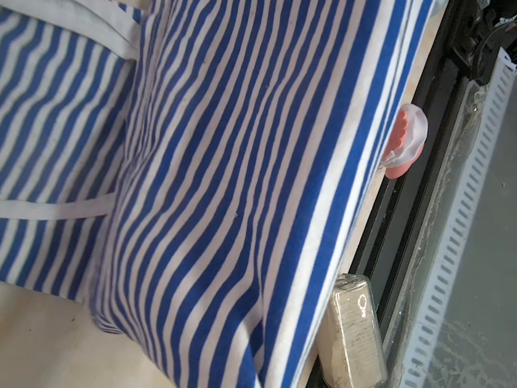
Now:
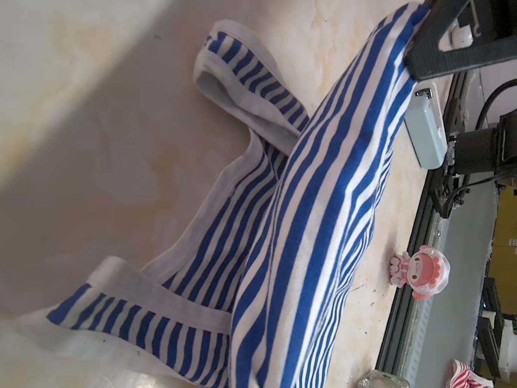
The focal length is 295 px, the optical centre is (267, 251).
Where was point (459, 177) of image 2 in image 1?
[508, 22]
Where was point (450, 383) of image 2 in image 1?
out of view
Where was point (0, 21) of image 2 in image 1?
out of view
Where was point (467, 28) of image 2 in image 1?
out of view
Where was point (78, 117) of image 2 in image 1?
out of view
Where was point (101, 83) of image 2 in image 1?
out of view
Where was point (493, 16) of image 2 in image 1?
out of view
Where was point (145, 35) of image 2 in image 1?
out of view
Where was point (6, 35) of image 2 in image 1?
out of view
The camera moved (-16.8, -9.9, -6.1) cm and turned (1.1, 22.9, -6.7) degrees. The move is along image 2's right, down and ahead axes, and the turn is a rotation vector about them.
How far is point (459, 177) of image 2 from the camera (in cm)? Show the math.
Match in image 1: (508, 22)
Lens distortion: small, but non-square pixels can throw off triangulation
Depth by eye ~ 50.3 cm
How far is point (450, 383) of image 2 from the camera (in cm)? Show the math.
Match in image 1: out of view, so can't triangulate
Depth by eye ~ 54.4 cm
